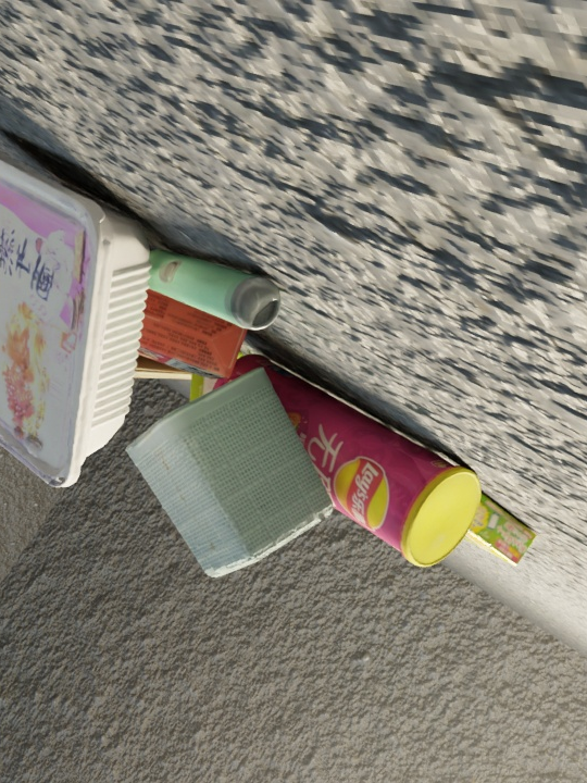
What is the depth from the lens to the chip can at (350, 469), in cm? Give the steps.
Edge pixels: (230, 377), (476, 512)
True size parallel to the image plane ~ 20.1 cm
Size in pixels = sqrt((476 - 230)**2 + (512 - 377)**2) = 281 px
Focal length ~ 1000 px
Distance from the camera = focal length * true size / size in pixels = 1000 * 20.1 / 281 = 71.5 cm
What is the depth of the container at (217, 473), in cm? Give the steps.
Edge pixels: (189, 403), (269, 555)
True size parallel to the image plane ~ 11.8 cm
Size in pixels = sqrt((269 - 189)**2 + (555 - 403)**2) = 172 px
Distance from the camera = focal length * true size / size in pixels = 1000 * 11.8 / 172 = 68.6 cm
